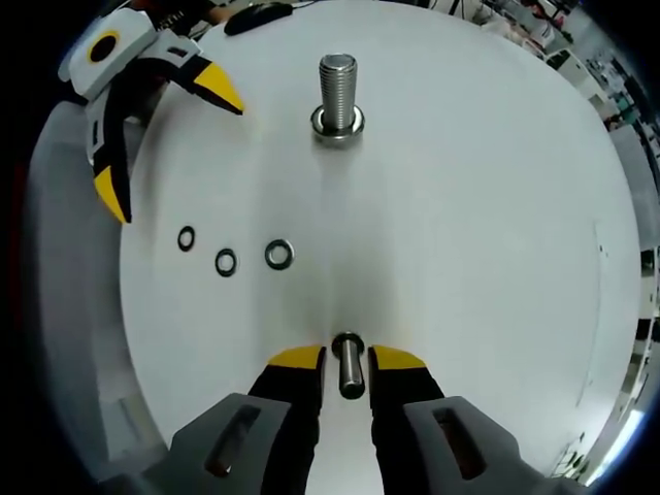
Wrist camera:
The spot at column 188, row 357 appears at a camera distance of 5.0 in.
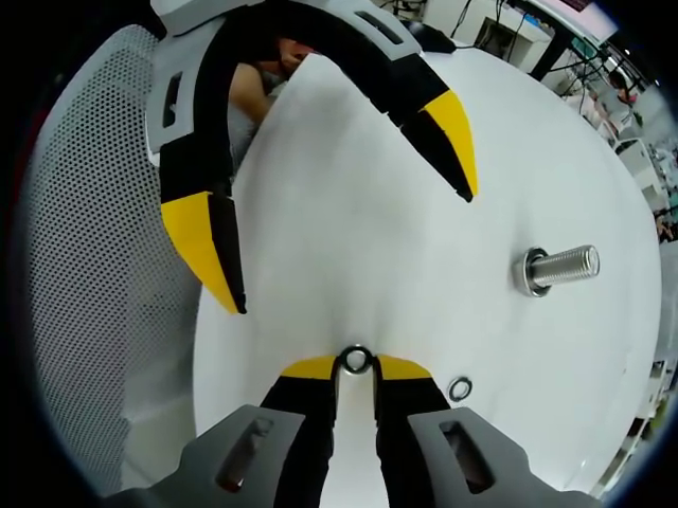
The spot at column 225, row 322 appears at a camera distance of 4.8 in.
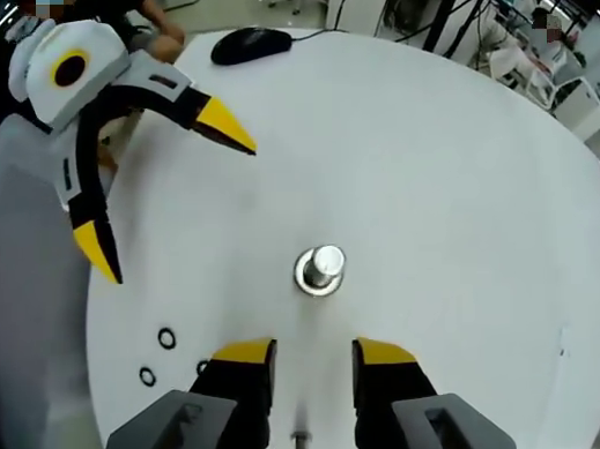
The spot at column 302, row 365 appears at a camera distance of 6.5 in.
